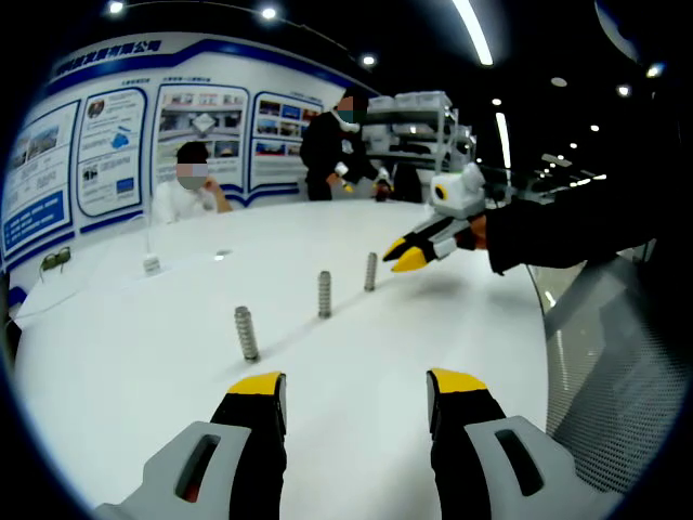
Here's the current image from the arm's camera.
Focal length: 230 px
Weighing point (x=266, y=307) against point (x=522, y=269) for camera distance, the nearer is point (x=266, y=307).
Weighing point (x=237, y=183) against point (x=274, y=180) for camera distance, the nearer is point (x=237, y=183).
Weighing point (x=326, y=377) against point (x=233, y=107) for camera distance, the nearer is point (x=326, y=377).
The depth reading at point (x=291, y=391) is 17cm.
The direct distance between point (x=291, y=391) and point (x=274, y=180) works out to 250cm.
